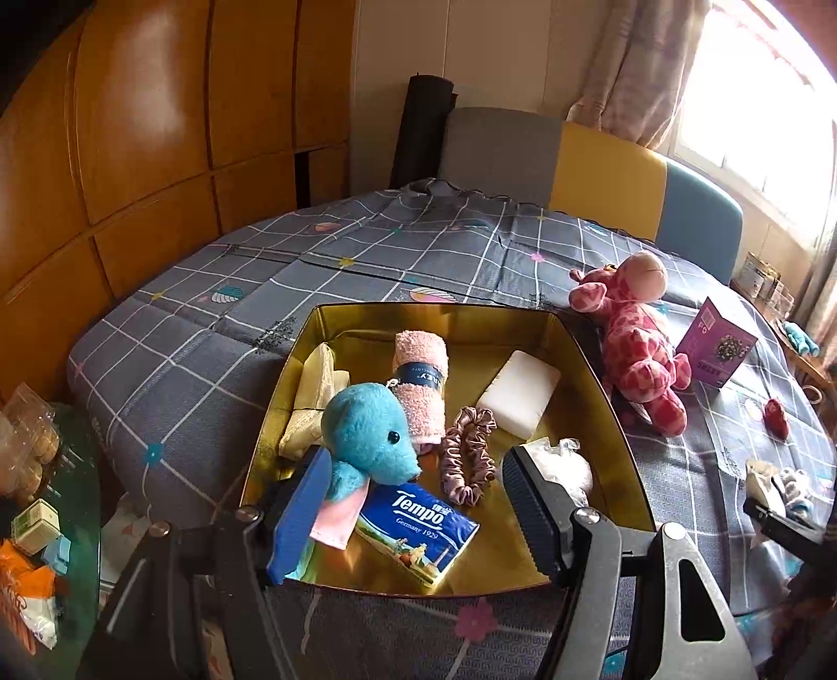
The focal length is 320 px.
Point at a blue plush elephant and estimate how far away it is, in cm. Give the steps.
Position in the image: (364, 421)
Edges: (348, 387), (372, 479)
Size in pixels = sqrt((372 - 348)^2 + (479 - 387)^2) = 95 px
True size ≈ 6.0 cm
Depth = focal length * true size / size in pixels = 320 * 6.0 / 95 = 20.2 cm
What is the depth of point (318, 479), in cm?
10.3
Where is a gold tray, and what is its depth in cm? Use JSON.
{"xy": [481, 336], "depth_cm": 36.6}
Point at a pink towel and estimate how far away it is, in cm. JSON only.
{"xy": [335, 520], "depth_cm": 17.4}
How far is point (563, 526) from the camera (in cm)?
7.0
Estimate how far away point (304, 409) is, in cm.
26.6
